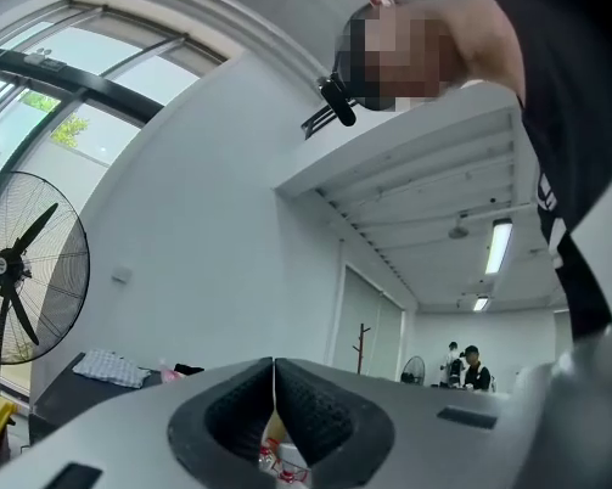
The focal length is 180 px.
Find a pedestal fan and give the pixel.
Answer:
[1,267]

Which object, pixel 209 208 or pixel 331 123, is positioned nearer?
pixel 209 208

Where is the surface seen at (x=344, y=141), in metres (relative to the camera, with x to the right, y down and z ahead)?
(0.309, -0.774, 1.324)

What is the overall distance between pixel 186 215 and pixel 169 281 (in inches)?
19.60

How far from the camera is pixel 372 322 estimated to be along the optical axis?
317.6 cm

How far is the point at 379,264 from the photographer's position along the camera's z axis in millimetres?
3290

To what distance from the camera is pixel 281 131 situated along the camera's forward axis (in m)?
2.155

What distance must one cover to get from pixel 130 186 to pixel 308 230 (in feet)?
5.697

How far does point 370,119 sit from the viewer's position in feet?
4.015

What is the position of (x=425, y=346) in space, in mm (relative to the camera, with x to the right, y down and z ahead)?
(3647, 2862, 4620)

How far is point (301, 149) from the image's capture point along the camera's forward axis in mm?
1807

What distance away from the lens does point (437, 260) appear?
10.127 ft

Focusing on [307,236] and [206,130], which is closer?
[206,130]

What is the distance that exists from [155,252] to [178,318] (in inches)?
18.68

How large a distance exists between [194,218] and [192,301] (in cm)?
61.5

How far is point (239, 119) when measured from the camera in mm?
1708

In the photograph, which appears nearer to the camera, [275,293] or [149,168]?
[149,168]

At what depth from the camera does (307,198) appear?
2.113 meters
